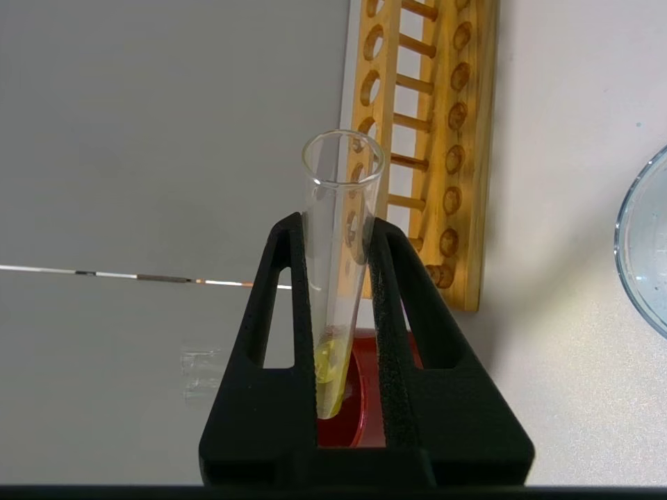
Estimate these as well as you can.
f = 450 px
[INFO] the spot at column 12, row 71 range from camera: 35.6 cm
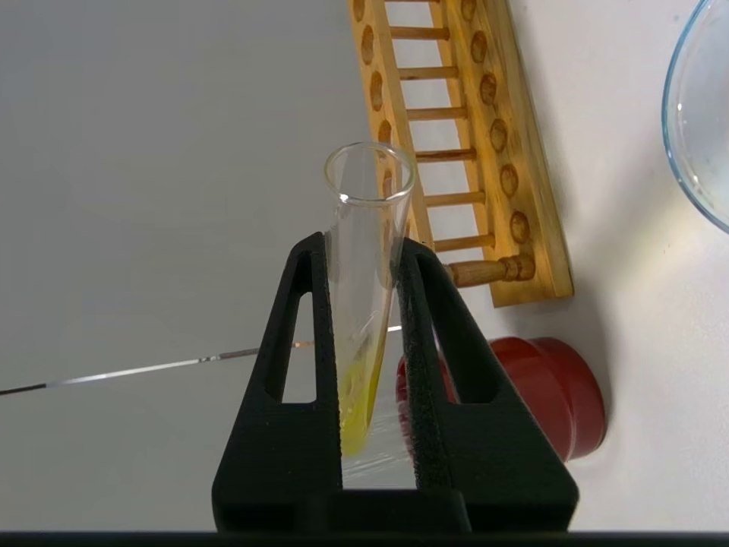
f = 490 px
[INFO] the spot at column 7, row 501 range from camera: 37.3 cm
